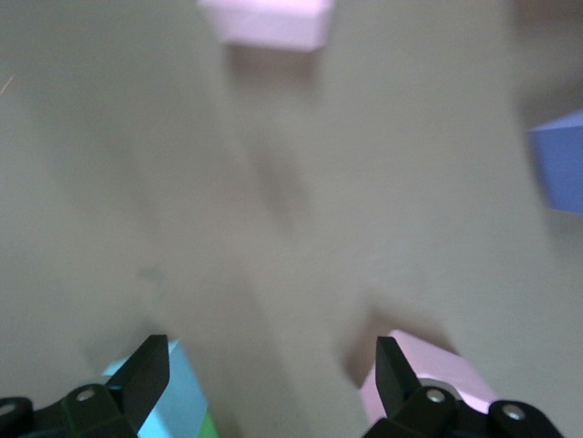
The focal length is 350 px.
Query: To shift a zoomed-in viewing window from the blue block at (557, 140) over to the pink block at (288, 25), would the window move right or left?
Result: Left.
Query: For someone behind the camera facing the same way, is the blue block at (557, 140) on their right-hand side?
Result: Yes.
